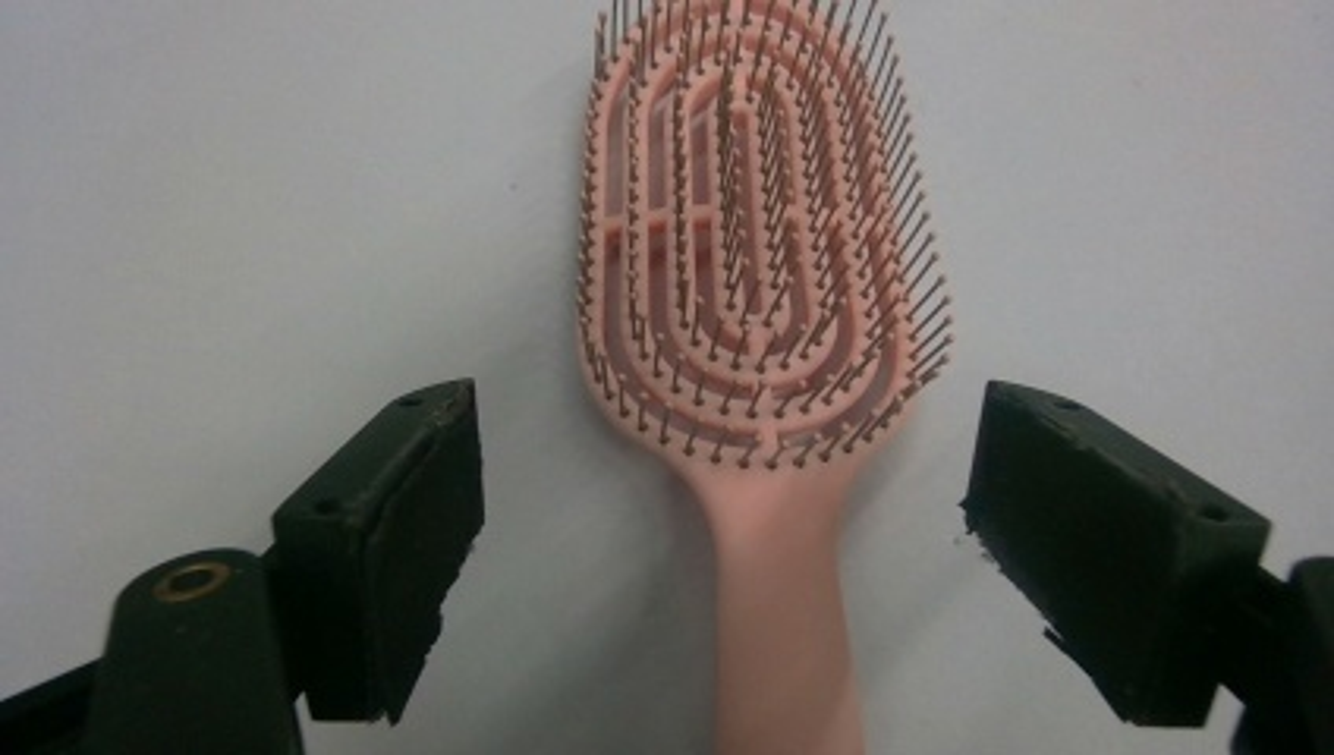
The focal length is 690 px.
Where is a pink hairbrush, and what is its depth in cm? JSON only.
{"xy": [766, 338], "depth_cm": 13.5}
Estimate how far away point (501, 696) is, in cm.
12.7
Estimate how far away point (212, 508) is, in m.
0.138
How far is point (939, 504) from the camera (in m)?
0.140
